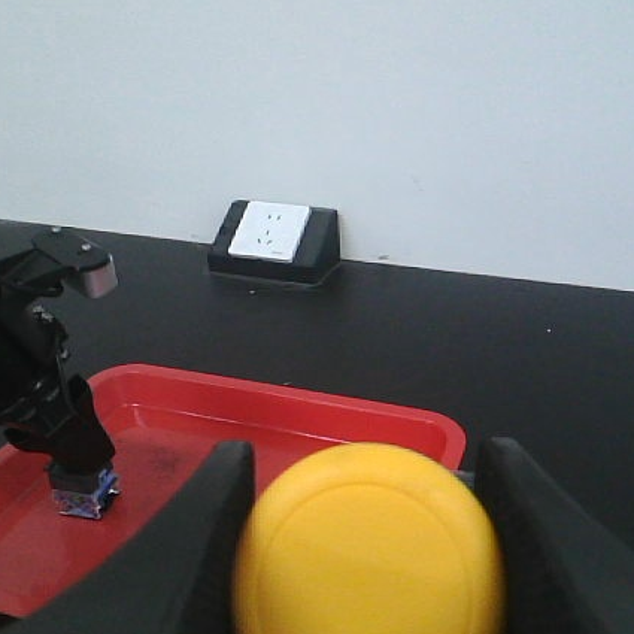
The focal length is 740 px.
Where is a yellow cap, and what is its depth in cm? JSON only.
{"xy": [370, 581], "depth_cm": 9.5}
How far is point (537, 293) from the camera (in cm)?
86.6
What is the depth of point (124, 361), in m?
0.739
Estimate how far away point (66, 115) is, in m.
1.018
